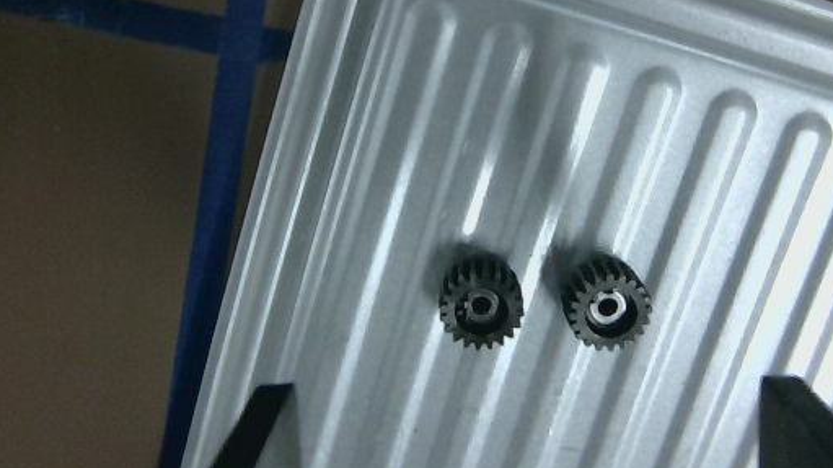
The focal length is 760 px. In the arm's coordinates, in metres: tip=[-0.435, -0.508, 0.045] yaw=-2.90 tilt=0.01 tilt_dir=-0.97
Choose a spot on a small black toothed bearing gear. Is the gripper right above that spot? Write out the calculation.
Small black toothed bearing gear: at (481, 299)
Where the gripper would land: (515, 340)
Error right in the image ≈ -0.008 m
Error up in the image ≈ 0.009 m
Image right, in the arm's axes = (cos(yaw), sin(yaw)) = (cos(-2.90), sin(-2.90)) = (-0.971, -0.239)
Image up, in the arm's axes = (-sin(yaw), cos(yaw)) = (0.239, -0.971)
Move = error right × image right + error up × image up = -0.008 × (-0.971, -0.239) + 0.009 × (0.239, -0.971) = (0.010, -0.007) m
Target = tip + move = (-0.435, -0.508) + (0.010, -0.007) = (-0.425, -0.515) m
Distance to move = √(0.010² + (-0.007)²) = 0.012 m
Lined up (within 0.02 m)? 0.012 < 0.02, so yes
